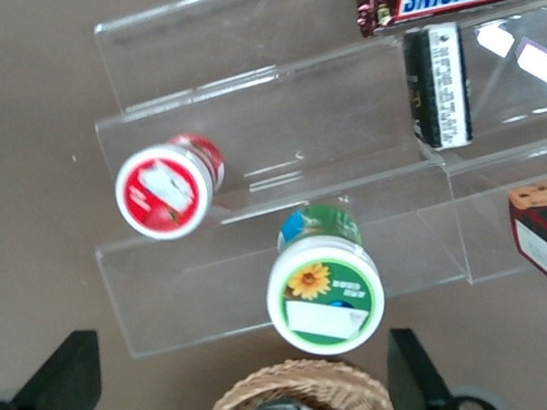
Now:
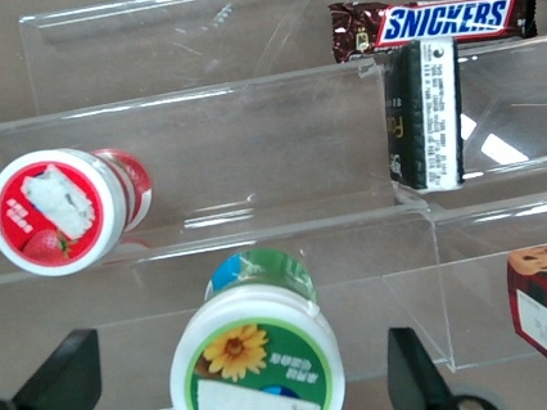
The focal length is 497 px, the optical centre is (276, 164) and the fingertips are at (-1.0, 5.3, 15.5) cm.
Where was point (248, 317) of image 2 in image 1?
[315, 259]
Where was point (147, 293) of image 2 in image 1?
[233, 243]
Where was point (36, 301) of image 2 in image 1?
[157, 256]
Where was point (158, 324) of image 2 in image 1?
[244, 263]
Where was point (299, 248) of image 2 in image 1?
[345, 198]
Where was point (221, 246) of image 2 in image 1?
[286, 205]
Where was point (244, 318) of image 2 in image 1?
[312, 259]
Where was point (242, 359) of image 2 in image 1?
[314, 285]
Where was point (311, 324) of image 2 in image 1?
[358, 260]
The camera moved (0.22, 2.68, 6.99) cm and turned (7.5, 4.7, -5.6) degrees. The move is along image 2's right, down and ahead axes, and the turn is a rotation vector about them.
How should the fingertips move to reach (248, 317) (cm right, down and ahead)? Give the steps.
In image 1: (315, 259)
Lens distortion: small
Corrected for the turn = (315, 259) rotated by (-7.5, -4.7, 5.6) degrees = (262, 330)
Parallax in x = 262 - 248 = 14 px
Pixels from centre = 262 - 276 = -14 px
Depth = (focal length · move right - pixels from centre · move ahead) / parallax = (497 · 0.22 - (-14) · 6.99) / 14 = (109.34 - (-97.86)) / 14 = 207.2 / 14 = 14.8 cm
Right of the camera = (x - centre x) · depth / focal length = (248 - 276) · 14.8 / 497 = -0.8 cm
Down from the camera = (y - centre y) · depth / focal length = (317 - 164) · 14.8 / 497 = 4.6 cm
Offset = (right, down, depth) - fingertips = (-0.8, 4.6, 14.8) - (-1.0, 5.3, 15.5) = (0.2, -0.7, -0.7) cm
Would the fingertips close on that exact spot? yes
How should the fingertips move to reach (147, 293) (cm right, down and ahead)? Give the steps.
In image 1: (233, 243)
Lens distortion: small
Corrected for the turn = (233, 243) rotated by (-7.5, -4.7, 5.6) degrees = (179, 306)
Parallax in x = 179 - 147 = 32 px
Pixels from centre = 179 - 276 = -97 px
Depth = (focal length · move right - pixels from centre · move ahead) / parallax = (497 · 0.22 - (-97) · 6.99) / 32 = (109.34 - (-678.03)) / 32 = 787.37 / 32 = 24.6 cm
Right of the camera ≈ -6.5 cm
Down from the camera ≈ 6.5 cm
Offset = (right, down, depth) - fingertips = (-6.5, 6.5, 24.6) - (-1.0, 5.3, 15.5) = (-5.5, 1.2, 9.1) cm
Would the fingertips close on that exact spot? no
